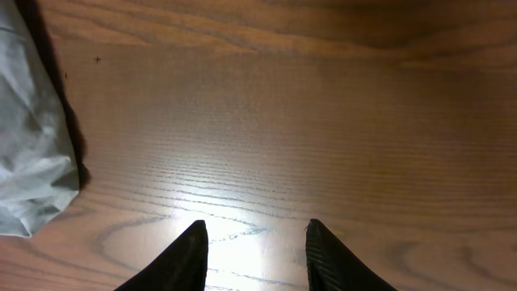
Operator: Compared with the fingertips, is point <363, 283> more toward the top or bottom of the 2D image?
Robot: Bottom
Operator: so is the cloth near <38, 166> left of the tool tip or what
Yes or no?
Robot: Yes
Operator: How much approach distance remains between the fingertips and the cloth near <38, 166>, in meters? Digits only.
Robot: 0.171
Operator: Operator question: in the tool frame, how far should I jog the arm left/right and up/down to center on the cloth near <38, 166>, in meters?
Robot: left: 0.236, down: 0.067
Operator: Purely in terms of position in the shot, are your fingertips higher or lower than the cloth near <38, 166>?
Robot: Lower
